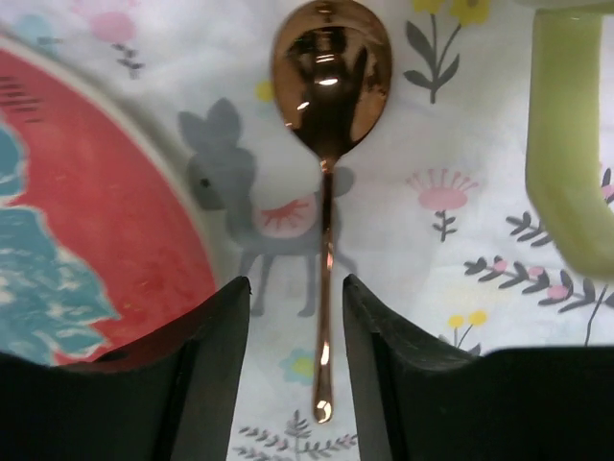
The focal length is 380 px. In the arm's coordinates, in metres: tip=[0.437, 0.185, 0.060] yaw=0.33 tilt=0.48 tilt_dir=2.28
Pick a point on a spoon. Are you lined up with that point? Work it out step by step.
Spoon: pixel (331, 62)
Spot straight below the gripper: (305, 257)
Gap right in the picture ≈ 0.012 m
Gap up in the picture ≈ 0.078 m
Picture right, in the arm's axes = (cos(yaw), sin(yaw)) = (cos(0.33), sin(0.33)) = (0.946, 0.324)
Picture up, in the arm's axes = (-sin(yaw), cos(yaw)) = (-0.324, 0.946)
Move = gap right × picture right + gap up × picture up = 0.012 × (0.946, 0.324) + 0.078 × (-0.324, 0.946) = (-0.014, 0.078) m
Goal = tip + move = (0.437, 0.185) + (-0.014, 0.078) = (0.423, 0.263) m
Distance to move = √((-0.014)² + 0.078²) = 0.079 m
Lined up (within 0.02 m)? 0.079 ≥ 0.02, so no
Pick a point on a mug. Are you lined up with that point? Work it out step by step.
Mug: pixel (563, 189)
Spot straight below the gripper: (305, 257)
Gap right in the picture ≈ 0.094 m
Gap up in the picture ≈ 0.037 m
Picture right, in the arm's axes = (cos(yaw), sin(yaw)) = (cos(0.33), sin(0.33)) = (0.946, 0.324)
Picture up, in the arm's axes = (-sin(yaw), cos(yaw)) = (-0.324, 0.946)
Move = gap right × picture right + gap up × picture up = 0.094 × (0.946, 0.324) + 0.037 × (-0.324, 0.946) = (0.077, 0.065) m
Goal = tip + move = (0.437, 0.185) + (0.077, 0.065) = (0.514, 0.250) m
Distance to move = √(0.077² + 0.065²) = 0.101 m
Lined up (within 0.02 m)? 0.101 ≥ 0.02, so no
